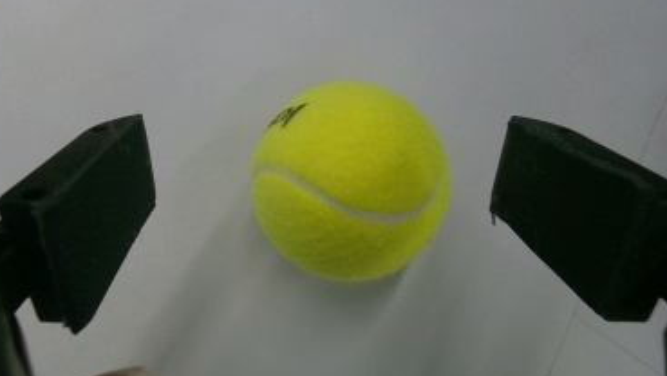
Width of the tennis ball greater than 30 mm? True or false?
Answer:
true
What's the depth to the tennis ball? Roughly is fine.
Answer:
107 mm
